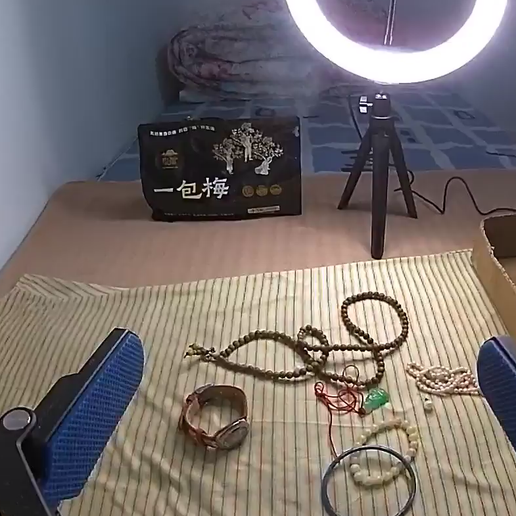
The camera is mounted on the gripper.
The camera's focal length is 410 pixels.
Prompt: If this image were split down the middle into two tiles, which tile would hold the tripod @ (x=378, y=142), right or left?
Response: right

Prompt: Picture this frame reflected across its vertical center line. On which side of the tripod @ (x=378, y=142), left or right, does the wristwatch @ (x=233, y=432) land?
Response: right

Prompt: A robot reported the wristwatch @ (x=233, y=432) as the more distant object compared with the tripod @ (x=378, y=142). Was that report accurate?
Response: no

